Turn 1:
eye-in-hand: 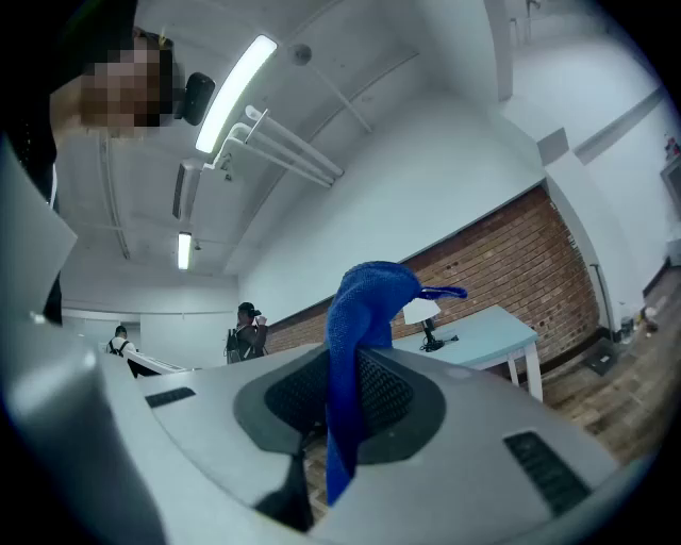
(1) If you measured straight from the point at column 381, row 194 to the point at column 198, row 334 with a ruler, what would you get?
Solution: ~15.4ft
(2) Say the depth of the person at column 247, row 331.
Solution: I'd estimate 5.0ft.
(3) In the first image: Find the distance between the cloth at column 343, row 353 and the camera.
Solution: It's 0.3ft away.
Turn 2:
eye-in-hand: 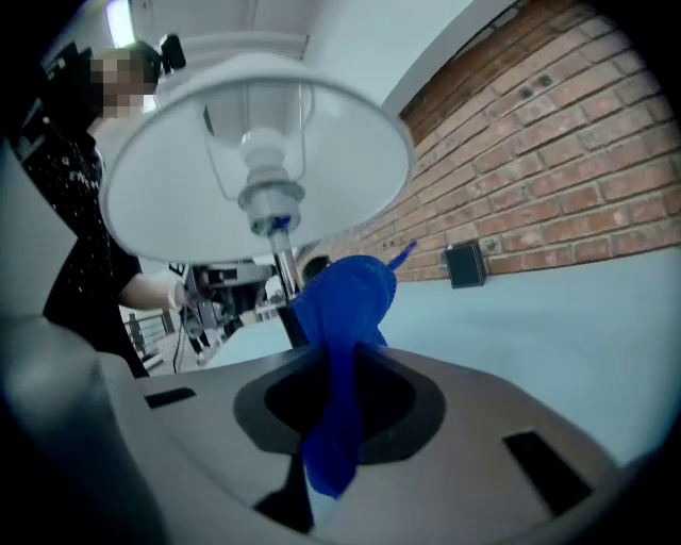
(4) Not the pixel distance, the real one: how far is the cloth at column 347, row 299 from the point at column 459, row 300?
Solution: Just about 1.2ft.
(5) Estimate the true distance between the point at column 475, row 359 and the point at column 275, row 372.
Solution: Somewhere around 0.7ft.
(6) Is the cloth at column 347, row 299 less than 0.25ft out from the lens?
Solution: No.
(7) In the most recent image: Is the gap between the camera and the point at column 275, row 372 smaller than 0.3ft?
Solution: Yes.
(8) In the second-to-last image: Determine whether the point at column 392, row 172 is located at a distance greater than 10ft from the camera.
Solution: No.
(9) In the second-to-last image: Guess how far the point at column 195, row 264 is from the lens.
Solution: Maybe 10.9ft.
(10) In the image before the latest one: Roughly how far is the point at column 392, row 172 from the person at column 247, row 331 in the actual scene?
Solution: Straight line: 7.5ft.
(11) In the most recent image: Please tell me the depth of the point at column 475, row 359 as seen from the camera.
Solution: The camera is 0.5ft from the point at column 475, row 359.
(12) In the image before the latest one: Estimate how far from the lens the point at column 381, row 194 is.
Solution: It's roughly 5.2ft from the lens.
